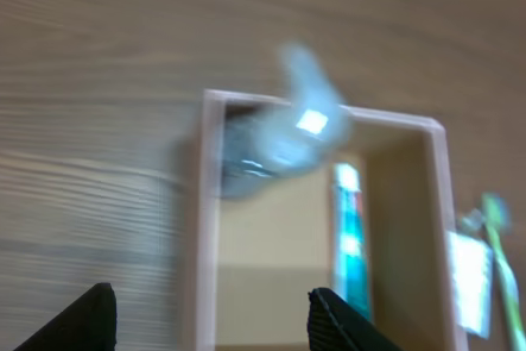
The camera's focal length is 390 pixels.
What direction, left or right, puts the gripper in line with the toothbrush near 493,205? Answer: Right
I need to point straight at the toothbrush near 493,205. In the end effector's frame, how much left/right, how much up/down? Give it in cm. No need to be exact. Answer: Right: 31 cm, then down: 15 cm
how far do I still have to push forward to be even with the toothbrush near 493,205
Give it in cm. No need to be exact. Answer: 29 cm
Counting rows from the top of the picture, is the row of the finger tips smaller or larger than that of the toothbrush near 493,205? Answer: Larger
